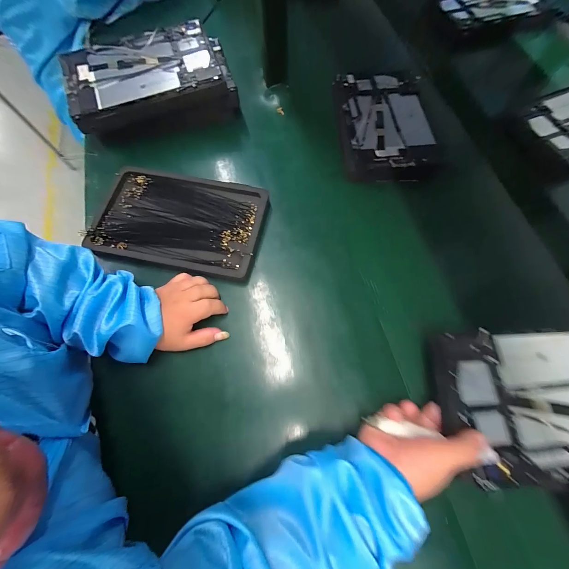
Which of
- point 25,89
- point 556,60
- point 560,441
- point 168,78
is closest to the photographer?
point 560,441

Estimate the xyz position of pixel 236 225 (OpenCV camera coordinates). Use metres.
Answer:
(-0.073, -0.089, 0.411)

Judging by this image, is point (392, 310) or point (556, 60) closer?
point (392, 310)

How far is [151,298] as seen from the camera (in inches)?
13.18

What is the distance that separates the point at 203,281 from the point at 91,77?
40.0 centimetres

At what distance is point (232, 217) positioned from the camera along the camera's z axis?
16.41 inches

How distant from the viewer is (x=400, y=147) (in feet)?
1.504

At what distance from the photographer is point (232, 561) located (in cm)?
20.7

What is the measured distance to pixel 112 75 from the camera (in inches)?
17.56

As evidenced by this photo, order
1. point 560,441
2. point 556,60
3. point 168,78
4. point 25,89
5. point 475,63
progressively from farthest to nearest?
point 25,89 → point 475,63 → point 556,60 → point 168,78 → point 560,441

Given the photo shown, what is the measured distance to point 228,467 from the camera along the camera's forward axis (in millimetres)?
303

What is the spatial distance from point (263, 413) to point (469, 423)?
0.224 meters

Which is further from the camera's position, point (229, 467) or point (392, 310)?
point (392, 310)

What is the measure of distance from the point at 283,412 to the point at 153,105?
0.508m

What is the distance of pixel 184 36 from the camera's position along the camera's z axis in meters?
0.466

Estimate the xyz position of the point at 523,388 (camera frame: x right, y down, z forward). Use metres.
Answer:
(0.265, 0.115, 0.301)

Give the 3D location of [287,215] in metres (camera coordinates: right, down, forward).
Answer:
(0.005, -0.111, 0.435)

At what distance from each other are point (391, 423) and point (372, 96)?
547 millimetres

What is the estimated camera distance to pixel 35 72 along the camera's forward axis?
67.0 cm

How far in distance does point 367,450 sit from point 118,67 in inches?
25.83

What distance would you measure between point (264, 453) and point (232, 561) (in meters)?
0.108

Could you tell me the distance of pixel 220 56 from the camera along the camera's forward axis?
1.595ft

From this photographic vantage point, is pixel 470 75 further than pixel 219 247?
Yes
